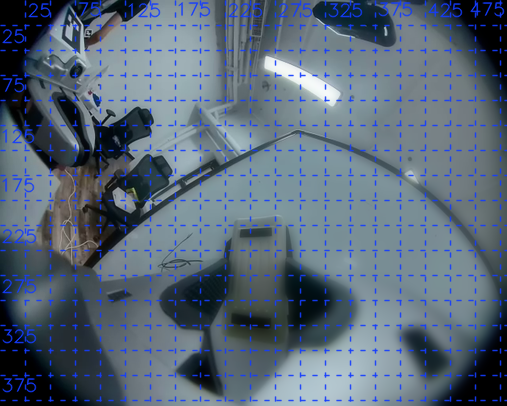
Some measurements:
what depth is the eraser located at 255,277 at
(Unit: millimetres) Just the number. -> 88
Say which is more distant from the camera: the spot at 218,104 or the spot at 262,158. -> spot at 218,104
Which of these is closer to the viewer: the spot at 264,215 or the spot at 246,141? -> spot at 264,215
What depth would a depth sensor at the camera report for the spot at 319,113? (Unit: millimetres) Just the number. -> 1496
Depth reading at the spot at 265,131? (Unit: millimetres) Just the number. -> 2366
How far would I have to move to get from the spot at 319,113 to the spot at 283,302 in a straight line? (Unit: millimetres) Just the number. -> 2257
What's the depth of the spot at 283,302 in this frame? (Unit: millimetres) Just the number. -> 74
